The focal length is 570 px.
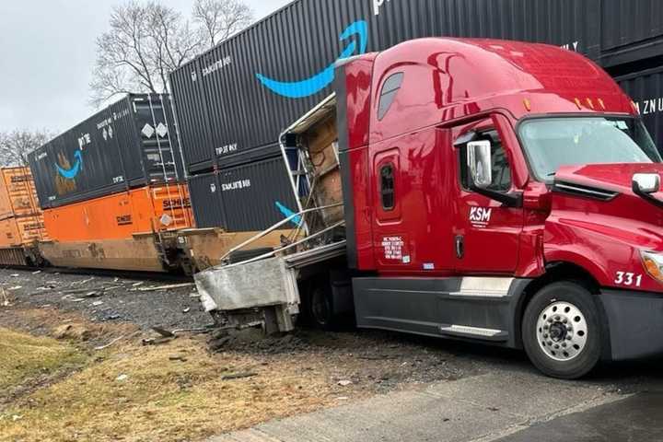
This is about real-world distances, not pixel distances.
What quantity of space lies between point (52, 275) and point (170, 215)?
28.5 feet

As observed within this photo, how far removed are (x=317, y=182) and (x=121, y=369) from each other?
341cm

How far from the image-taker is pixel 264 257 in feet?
22.4

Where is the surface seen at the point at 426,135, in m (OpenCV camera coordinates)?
(0.93, -0.83, 5.57)

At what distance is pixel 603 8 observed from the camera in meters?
5.95

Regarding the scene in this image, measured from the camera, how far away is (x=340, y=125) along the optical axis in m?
6.62

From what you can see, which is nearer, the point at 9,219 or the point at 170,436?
the point at 170,436

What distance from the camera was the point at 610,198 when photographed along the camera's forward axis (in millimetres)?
4203

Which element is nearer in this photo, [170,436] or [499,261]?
[170,436]

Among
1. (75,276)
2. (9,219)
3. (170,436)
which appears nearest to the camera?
(170,436)

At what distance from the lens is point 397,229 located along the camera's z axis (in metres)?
5.99

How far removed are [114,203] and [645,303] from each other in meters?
14.1

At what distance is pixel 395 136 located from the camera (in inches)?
233

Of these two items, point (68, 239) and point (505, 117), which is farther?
point (68, 239)

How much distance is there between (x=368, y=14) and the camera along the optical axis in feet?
26.4

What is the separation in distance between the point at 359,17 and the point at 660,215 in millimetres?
5429

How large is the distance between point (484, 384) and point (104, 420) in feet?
9.97

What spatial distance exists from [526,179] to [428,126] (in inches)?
47.5

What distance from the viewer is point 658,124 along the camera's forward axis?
230 inches

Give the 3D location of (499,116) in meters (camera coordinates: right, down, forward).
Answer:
(1.44, -0.90, 4.89)

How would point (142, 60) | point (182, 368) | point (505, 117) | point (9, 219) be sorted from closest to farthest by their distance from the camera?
point (505, 117) < point (182, 368) < point (9, 219) < point (142, 60)

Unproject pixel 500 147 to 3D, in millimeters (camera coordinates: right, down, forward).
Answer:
(1459, -632, 4922)

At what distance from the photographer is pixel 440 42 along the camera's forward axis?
219 inches
